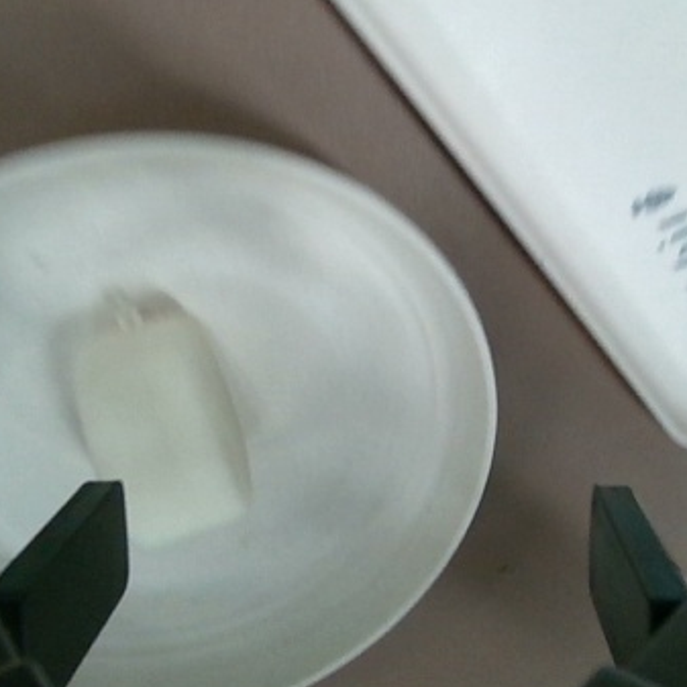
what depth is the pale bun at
Relative to the camera, the pale bun sits at a depth of 0.236 meters.

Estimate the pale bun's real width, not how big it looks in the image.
To fit around the pale bun, the fingers should spread 0.045 meters.

